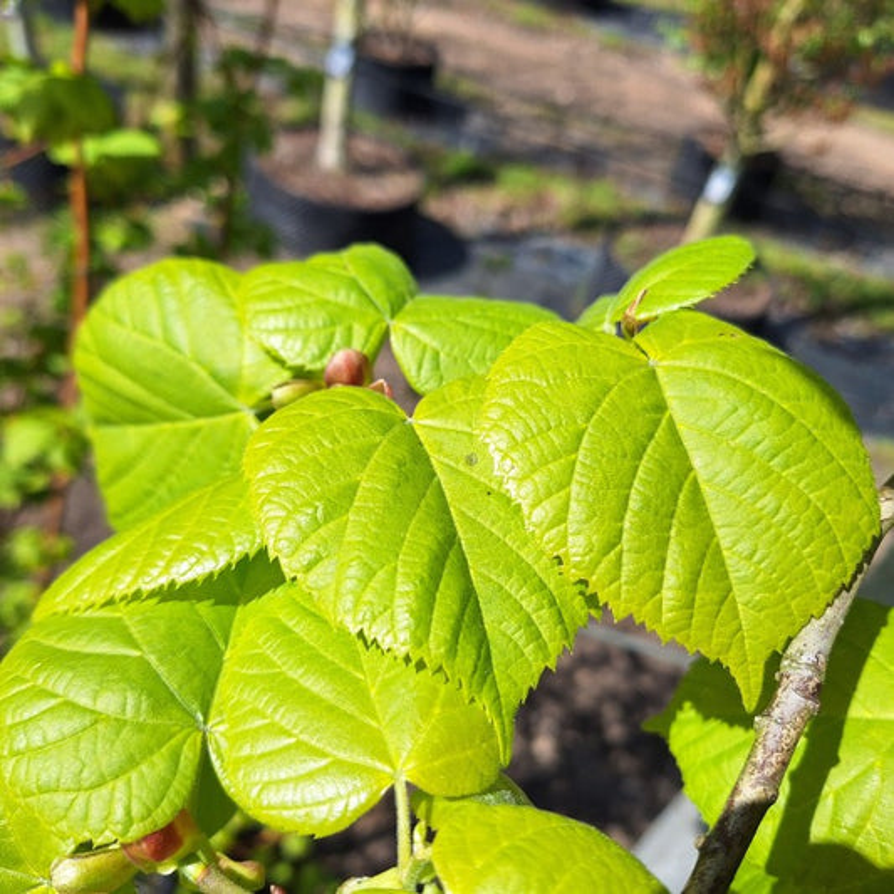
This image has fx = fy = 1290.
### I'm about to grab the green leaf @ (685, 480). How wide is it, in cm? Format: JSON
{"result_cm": 7.6}

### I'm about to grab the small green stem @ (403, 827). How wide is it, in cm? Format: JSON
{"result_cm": 0.2}

